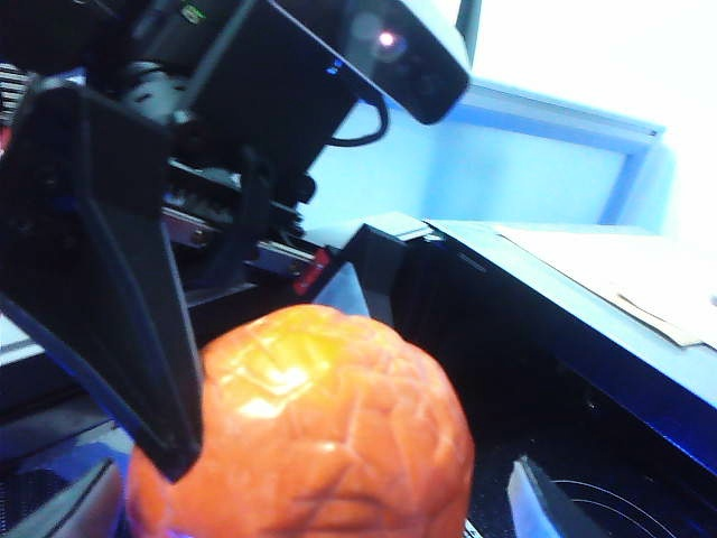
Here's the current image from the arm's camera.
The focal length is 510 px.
The orange @ (303, 426) is how far from the camera (inches)? Round it. Write numbers in words.
four inches
How far does pixel (146, 495) lie from the point of view of this shot (inches)? Round it. Write numbers in words.
four inches
Camera distance of pixel (93, 494) (inches)? Round it. Write numbers in words.
three inches
distance from the orange @ (303, 426) to pixel (537, 276) (inches)? Round it. Write numbers in words.
ten inches
Pixel (379, 515): more than 1.7 inches from the lens or not? Yes or no?
yes
